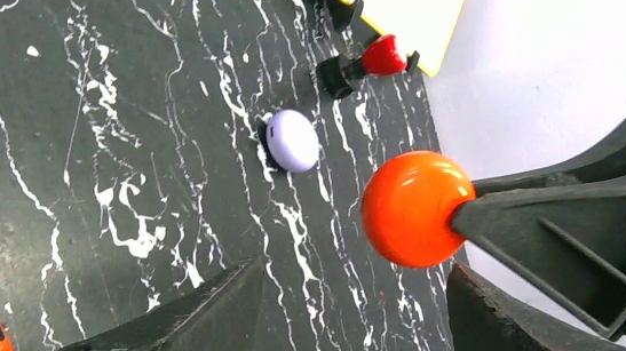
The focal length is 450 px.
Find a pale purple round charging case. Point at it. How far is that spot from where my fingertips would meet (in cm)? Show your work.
Where the fingertips would meet: at (352, 274), depth ≈ 14.9 cm
Pale purple round charging case: at (293, 145), depth ≈ 33.8 cm
Forward = object depth - fingertip depth = 33.8 - 14.9 = 18.9 cm
Right of the fingertips ≈ -4.7 cm
Down from the fingertips ≈ -7.2 cm
Straight-line distance = √(forward² + right² + down²) = √(18.9² + (-4.7)² + (-7.2)²) = 20.8 cm
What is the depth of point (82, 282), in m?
0.204
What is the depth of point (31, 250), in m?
0.189
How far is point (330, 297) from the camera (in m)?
0.364
